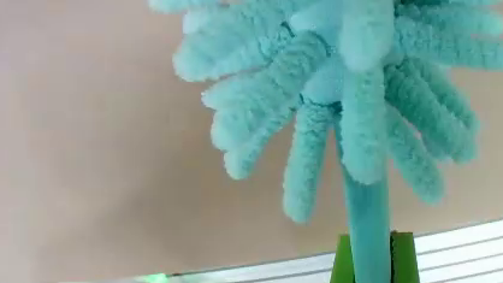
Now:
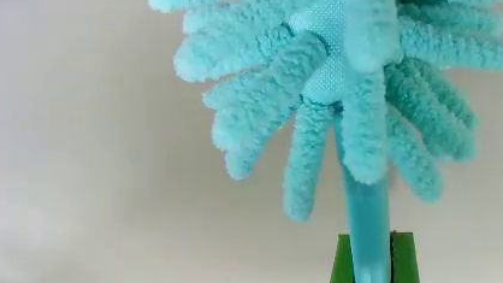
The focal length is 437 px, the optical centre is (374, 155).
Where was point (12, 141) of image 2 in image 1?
[47, 6]
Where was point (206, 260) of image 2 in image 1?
hidden
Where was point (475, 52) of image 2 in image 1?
moved
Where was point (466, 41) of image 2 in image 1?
moved
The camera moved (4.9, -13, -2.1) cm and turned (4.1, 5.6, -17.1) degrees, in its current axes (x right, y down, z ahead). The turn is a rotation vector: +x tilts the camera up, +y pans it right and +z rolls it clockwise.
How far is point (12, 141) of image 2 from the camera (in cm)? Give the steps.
Same point in image 1: (47, 6)
Lens distortion: too large to triangulate
Estimated depth ≈ 22.0 cm
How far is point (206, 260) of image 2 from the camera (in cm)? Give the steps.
Same point in image 1: hidden, so can't triangulate
Estimated depth ≈ 25.5 cm
